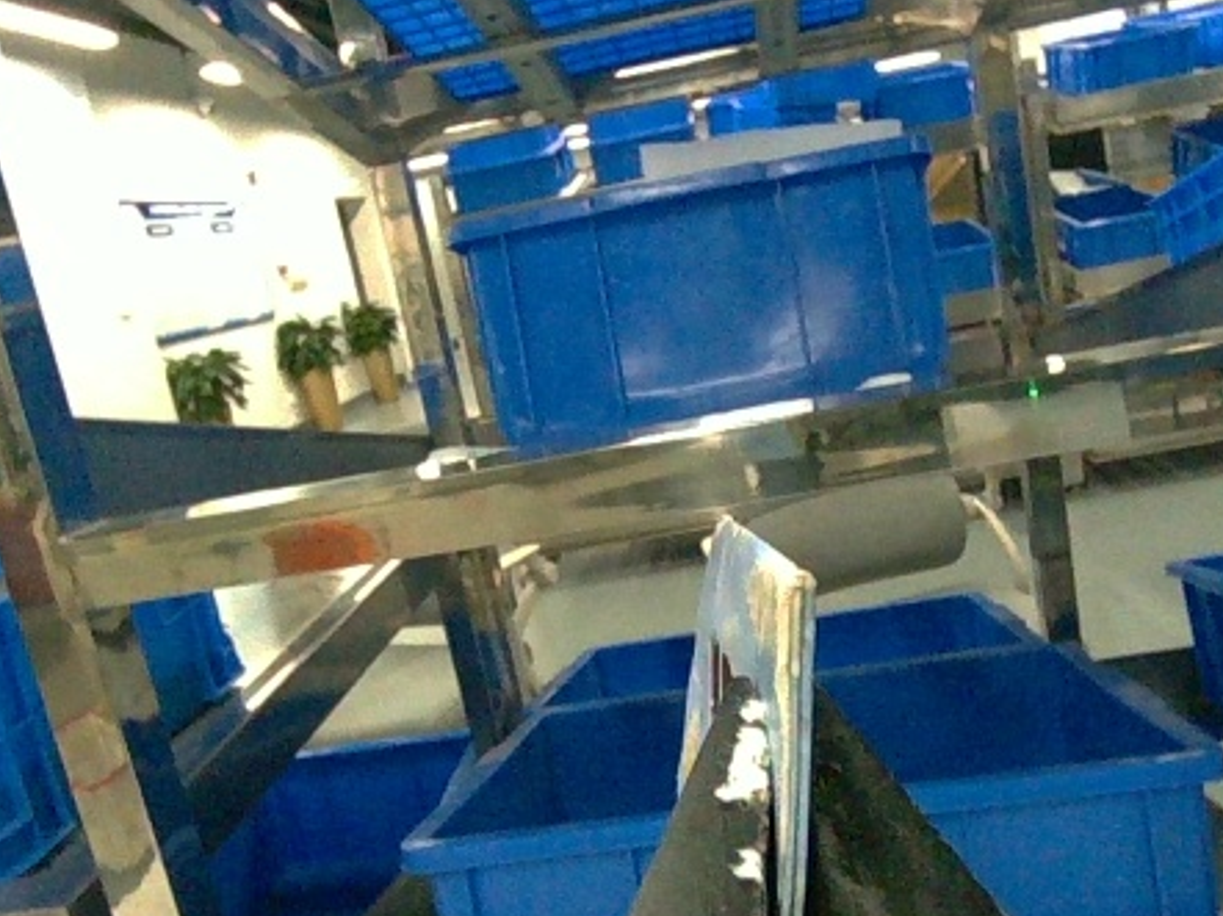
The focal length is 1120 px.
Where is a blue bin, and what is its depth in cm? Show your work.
Location: (657, 303)
Edges: (482, 337), (935, 257)
Size in pixels = sqrt((935 - 482)^2 + (337 - 257)^2) = 460 px
Real size ≈ 32.4 cm
Distance = focal length * real size / size in pixels = 1120 * 32.4 / 460 = 78.9 cm
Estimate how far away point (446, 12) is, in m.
0.983
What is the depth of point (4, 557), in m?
0.559
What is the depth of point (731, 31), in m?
1.107
